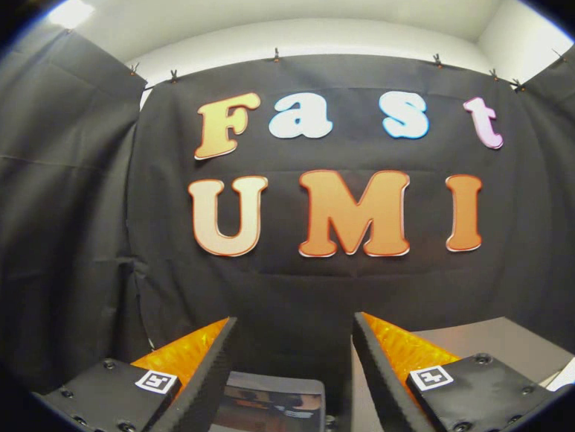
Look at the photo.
the spot at pixel (439, 315) range from camera (cm): 55.0
the spot at pixel (251, 217) / the spot at pixel (391, 212) distance (cm): 39.1
the spot at pixel (251, 217) depth estimate (cm): 66.9
